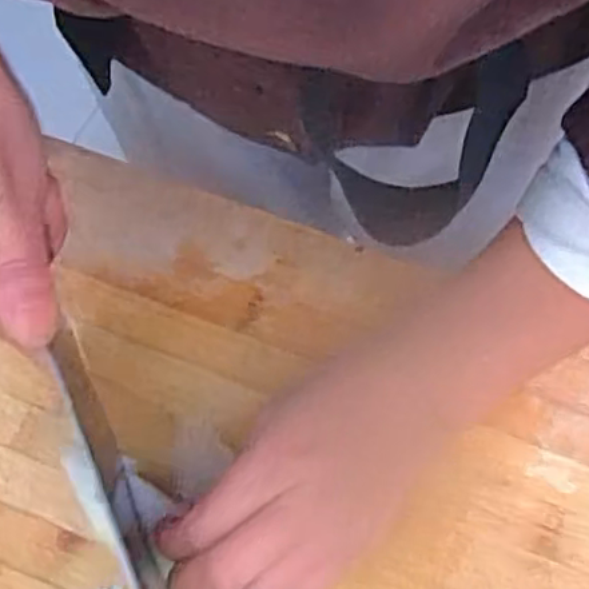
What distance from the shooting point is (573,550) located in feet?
1.071

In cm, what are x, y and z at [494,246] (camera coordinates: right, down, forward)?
(7.3, -1.7, 29.4)

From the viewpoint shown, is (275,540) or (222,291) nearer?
(275,540)

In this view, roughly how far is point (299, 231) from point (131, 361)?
0.330ft

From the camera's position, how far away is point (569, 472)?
13.20 inches

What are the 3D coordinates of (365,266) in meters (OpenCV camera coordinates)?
(0.034, -0.013, 0.383)

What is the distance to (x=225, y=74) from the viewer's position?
0.329 meters

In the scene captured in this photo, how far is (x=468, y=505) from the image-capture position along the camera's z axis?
33.7 cm

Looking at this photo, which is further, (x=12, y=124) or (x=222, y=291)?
(x=222, y=291)

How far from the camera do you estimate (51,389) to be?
0.369 m

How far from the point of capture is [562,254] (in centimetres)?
27.1

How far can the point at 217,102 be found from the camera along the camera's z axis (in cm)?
35.1

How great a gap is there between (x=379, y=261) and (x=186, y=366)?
0.336 ft

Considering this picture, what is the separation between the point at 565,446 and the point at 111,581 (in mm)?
200

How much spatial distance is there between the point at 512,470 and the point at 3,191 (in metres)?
0.228

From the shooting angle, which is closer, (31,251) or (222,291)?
(31,251)

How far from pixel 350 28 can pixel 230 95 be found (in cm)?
17.9

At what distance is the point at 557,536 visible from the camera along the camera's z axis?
32.9 cm

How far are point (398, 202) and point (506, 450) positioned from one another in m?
0.122

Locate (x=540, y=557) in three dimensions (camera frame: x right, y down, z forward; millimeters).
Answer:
(103, 110, 328)

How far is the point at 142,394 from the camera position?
14.37 inches
